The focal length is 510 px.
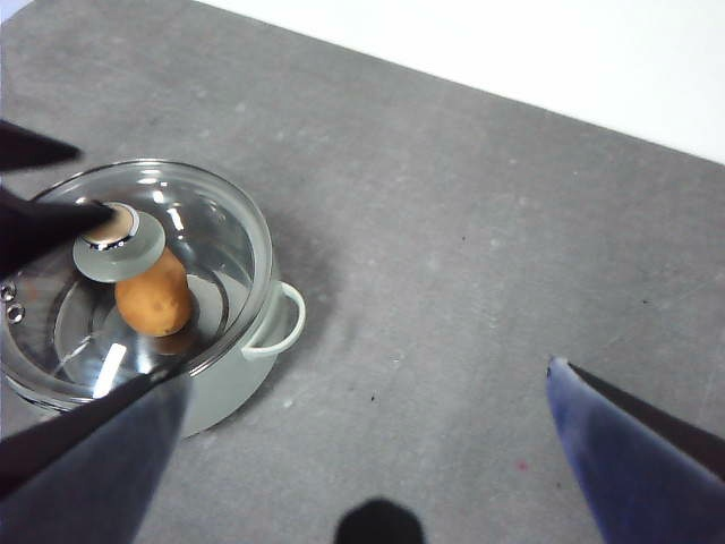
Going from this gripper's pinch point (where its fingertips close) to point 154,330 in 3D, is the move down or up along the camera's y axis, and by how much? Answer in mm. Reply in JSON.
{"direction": "down", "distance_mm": 29}

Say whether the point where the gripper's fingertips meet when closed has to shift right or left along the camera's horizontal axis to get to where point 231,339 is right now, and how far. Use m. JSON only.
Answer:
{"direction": "left", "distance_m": 0.111}

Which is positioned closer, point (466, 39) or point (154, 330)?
point (154, 330)

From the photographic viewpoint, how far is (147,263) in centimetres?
41.0

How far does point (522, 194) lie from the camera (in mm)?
686

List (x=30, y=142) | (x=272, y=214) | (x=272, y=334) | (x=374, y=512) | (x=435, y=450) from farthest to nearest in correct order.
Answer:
(x=272, y=214), (x=435, y=450), (x=374, y=512), (x=272, y=334), (x=30, y=142)

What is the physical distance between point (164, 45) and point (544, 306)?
68.9cm

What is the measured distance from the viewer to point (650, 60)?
671 millimetres

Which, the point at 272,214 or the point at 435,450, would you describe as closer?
the point at 435,450

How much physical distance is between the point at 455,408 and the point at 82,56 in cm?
74.8

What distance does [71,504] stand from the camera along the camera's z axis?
83mm

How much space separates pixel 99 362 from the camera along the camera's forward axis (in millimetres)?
496

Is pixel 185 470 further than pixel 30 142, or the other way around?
pixel 185 470

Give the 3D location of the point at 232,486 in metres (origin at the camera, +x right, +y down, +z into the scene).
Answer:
(-0.128, 0.200, 0.473)

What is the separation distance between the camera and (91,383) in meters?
0.48

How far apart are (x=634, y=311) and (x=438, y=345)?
9.43 inches

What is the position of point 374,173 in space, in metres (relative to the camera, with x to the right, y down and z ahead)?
(0.004, -0.131, 0.691)

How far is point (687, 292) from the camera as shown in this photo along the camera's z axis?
2.029 feet

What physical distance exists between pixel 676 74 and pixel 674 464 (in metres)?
0.74

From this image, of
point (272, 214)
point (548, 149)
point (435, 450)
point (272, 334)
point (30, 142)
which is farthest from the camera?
point (548, 149)

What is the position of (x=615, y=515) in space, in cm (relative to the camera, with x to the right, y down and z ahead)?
(4.9, 4.9, 10.2)

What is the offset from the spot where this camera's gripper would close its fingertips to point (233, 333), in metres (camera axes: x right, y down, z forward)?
(-0.110, 0.025, 0.277)

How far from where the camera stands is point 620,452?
0.10 metres

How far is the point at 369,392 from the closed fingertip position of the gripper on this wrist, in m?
0.41

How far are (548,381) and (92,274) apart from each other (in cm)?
36.8

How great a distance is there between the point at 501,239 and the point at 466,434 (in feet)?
0.83

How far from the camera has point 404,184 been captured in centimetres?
68.4
